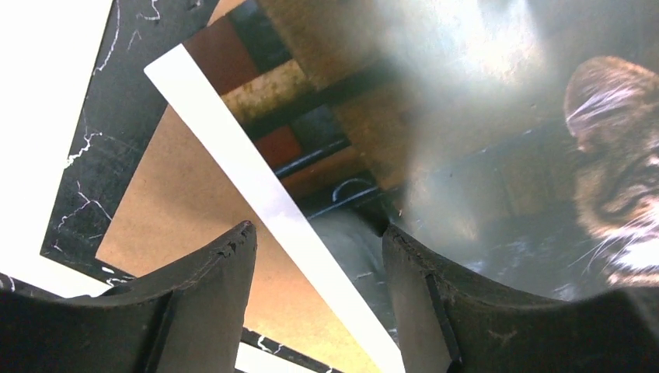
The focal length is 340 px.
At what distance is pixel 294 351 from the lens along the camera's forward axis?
7.91 inches

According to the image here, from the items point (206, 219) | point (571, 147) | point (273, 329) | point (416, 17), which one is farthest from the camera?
point (273, 329)

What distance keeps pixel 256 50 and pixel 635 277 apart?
0.654 ft

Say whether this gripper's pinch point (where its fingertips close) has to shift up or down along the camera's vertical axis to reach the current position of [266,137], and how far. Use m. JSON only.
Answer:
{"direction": "up", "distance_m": 0.038}

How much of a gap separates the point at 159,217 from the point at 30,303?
0.391 feet

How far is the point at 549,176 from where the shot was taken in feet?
0.438

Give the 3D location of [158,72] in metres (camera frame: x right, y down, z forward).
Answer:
(-0.058, -0.041, 0.118)

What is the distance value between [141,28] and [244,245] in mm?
83

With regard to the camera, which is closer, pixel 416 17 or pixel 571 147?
pixel 416 17

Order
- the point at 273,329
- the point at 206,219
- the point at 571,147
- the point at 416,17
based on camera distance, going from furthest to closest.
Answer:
the point at 273,329 → the point at 206,219 → the point at 571,147 → the point at 416,17

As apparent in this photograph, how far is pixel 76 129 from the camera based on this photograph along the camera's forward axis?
0.132 m

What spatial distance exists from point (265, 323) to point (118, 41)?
0.151 metres

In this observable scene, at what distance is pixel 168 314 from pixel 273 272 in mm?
102

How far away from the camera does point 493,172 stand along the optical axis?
134mm

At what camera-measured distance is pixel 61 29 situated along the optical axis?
0.373ft

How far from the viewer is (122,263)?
169 mm

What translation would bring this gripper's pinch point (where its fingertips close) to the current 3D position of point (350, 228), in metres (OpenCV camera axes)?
(0.015, 0.000, 0.002)

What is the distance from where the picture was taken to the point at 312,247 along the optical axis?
0.518ft

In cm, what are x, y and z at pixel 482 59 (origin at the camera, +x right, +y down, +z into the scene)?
(5.3, -4.4, 11.2)

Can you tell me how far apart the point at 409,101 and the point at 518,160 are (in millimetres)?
51

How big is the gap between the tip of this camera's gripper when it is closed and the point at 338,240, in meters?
0.012

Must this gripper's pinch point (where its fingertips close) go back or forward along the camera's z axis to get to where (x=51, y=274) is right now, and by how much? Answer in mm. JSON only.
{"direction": "forward", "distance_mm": 27}

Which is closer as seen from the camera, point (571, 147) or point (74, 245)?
point (571, 147)

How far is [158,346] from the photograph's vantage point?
0.062m

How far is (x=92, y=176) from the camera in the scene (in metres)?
0.144

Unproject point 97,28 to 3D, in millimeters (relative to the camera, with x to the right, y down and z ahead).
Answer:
(-77, -55, 113)

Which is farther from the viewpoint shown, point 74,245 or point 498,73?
point 74,245
